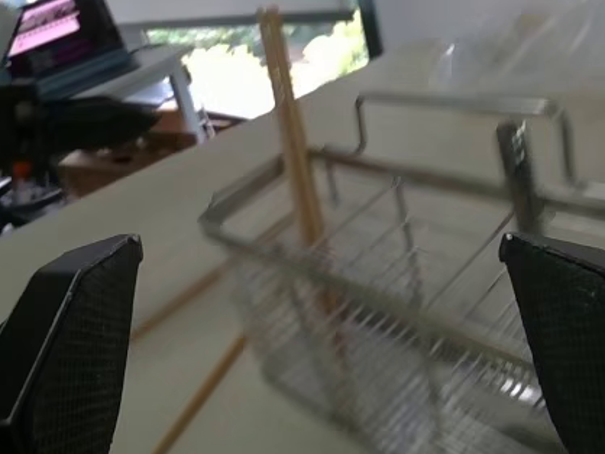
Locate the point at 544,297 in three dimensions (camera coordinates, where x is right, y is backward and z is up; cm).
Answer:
(3.7, -9.3, -1.1)

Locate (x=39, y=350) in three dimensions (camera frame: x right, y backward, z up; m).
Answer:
(-0.029, -0.060, -0.014)

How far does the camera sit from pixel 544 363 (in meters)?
0.093

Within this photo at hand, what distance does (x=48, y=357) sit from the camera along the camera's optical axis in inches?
2.37

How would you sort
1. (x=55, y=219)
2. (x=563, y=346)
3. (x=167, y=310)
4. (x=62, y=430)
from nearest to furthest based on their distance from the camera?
(x=62, y=430) → (x=563, y=346) → (x=167, y=310) → (x=55, y=219)

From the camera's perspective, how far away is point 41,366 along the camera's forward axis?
59 mm

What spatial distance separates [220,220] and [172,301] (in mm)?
198

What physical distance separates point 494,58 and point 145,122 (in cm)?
41.2

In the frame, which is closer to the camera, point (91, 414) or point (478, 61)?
point (91, 414)

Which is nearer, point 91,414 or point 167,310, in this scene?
point 91,414

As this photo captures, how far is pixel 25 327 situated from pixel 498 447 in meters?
0.251

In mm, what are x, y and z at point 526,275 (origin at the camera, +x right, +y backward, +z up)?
(37, -99, -8)

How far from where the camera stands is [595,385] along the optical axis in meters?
0.080

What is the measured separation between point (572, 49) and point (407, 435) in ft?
1.504

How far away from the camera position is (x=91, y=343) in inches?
2.82

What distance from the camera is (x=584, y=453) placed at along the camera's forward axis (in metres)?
0.083

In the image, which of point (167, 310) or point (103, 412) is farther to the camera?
point (167, 310)

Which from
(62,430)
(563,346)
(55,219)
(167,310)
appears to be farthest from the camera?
(55,219)

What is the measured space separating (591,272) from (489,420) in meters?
0.203

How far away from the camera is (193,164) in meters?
0.726

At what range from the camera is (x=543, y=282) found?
0.093m

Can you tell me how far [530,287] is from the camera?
0.098 m

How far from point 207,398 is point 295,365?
64 millimetres
